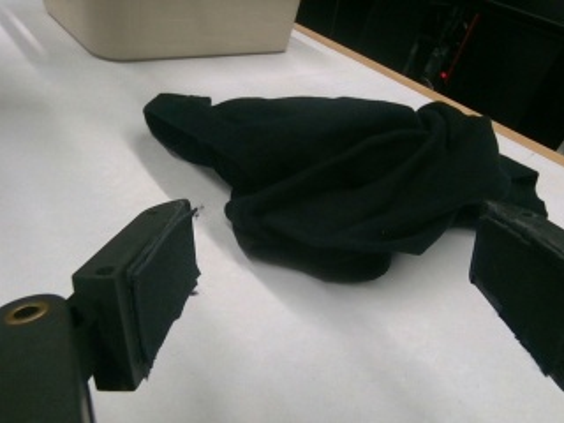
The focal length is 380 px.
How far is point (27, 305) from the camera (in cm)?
6.3
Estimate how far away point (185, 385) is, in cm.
14.6
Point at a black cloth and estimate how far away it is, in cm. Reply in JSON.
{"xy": [356, 173], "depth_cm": 22.0}
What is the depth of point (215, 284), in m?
0.187
